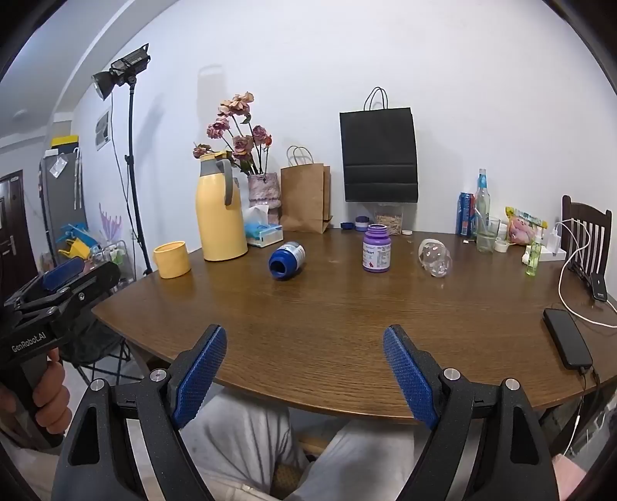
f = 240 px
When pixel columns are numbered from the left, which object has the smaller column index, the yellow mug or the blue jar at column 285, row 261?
the yellow mug

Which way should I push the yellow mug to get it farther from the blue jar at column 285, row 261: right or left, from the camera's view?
left

